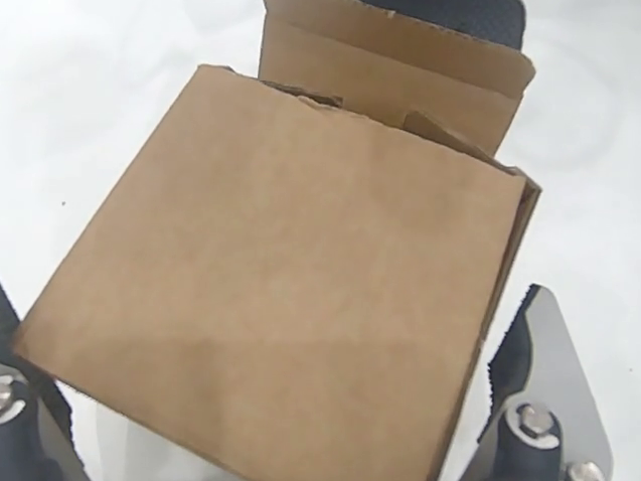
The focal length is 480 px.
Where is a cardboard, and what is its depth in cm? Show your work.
Location: (286, 285)
Opposite edges: (146, 142), (488, 322)
Size in pixels = √((488 - 146)² + (322 - 142)²) = 386 px
Physical size ≈ 8.8 cm
Distance = focal length × physical size / size in pixels = 480 × 8.8 / 386 = 10.9 cm
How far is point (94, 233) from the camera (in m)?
0.107
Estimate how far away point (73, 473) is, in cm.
7.8
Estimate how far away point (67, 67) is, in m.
0.233
